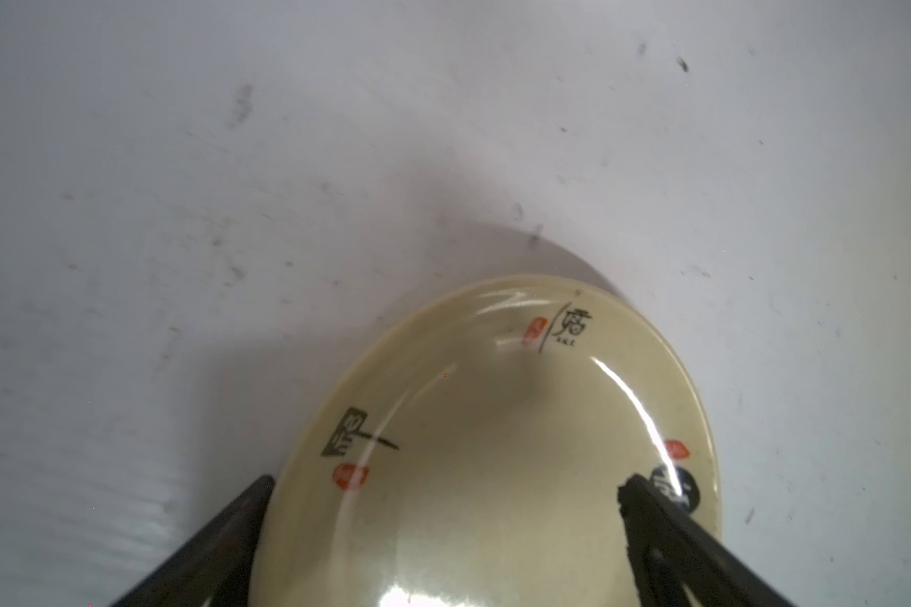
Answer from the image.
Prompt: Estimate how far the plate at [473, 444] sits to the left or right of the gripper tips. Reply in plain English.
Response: I'd say 0.3 inches to the right.

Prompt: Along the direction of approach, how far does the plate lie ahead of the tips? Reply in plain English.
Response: 0.5 inches in the pointing direction.

